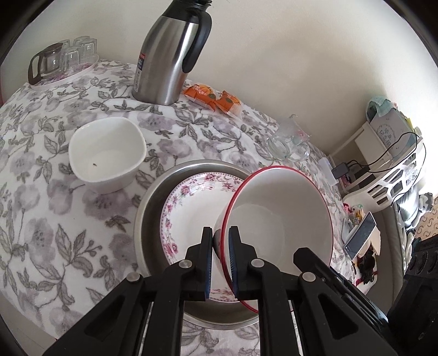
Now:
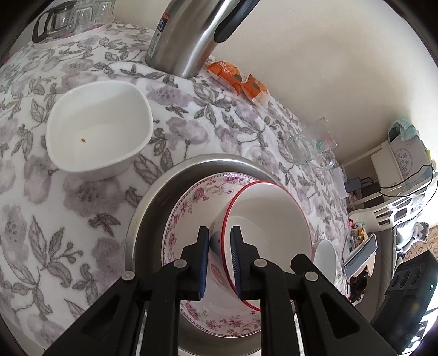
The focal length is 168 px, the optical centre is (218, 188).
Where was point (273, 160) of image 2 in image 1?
[253, 161]
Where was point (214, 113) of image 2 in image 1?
[195, 130]
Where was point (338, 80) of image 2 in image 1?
[306, 76]
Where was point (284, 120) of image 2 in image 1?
[261, 124]
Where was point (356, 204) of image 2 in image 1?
[349, 189]
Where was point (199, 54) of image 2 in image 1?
[175, 83]
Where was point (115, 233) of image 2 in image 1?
[127, 229]
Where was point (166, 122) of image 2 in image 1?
[156, 144]
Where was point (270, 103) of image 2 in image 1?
[246, 112]
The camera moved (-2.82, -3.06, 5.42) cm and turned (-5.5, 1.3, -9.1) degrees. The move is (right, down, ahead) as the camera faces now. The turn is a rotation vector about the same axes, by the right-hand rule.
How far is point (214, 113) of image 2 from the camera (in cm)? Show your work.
In image 1: (195, 130)
Lens distortion: too large to triangulate
Depth by eye ≈ 27.7 cm
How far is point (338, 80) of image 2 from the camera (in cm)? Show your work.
In image 1: (306, 76)
Lens distortion: too large to triangulate
Depth by eye ≈ 35.2 cm
